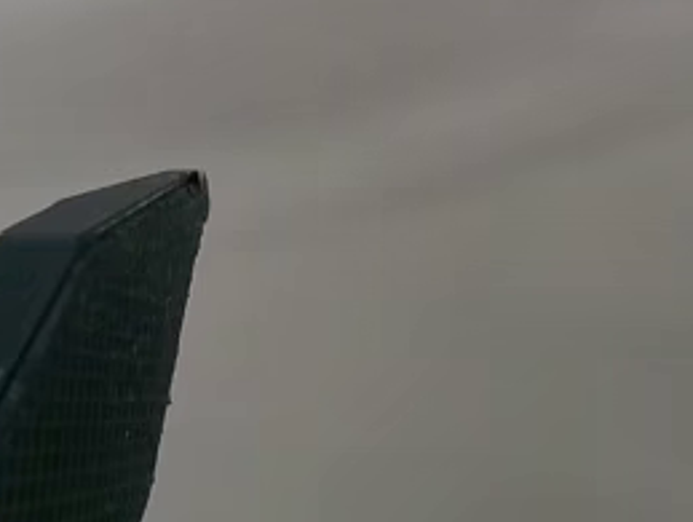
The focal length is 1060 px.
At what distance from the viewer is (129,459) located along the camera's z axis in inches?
3.27

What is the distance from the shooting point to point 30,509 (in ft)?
0.23

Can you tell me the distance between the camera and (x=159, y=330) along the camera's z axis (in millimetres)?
89

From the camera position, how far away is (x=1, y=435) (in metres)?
0.07

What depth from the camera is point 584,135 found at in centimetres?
20.1
